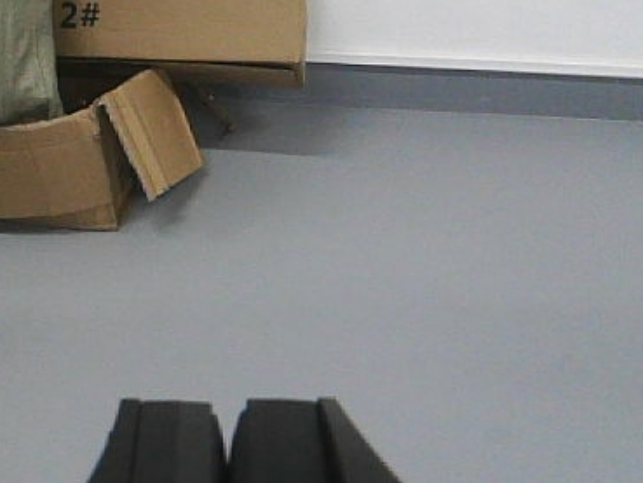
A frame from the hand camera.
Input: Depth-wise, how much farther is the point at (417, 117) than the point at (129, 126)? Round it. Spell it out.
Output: fifty centimetres
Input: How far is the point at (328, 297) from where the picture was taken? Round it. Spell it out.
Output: one hundred fifty-four centimetres
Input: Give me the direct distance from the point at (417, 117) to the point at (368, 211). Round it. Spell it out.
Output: forty-one centimetres
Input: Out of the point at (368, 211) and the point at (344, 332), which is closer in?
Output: the point at (344, 332)
